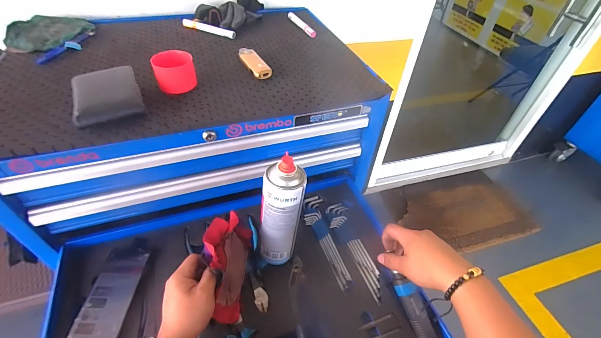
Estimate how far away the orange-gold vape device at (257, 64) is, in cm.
58.4
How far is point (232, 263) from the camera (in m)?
0.47
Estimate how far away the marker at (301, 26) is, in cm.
75.4
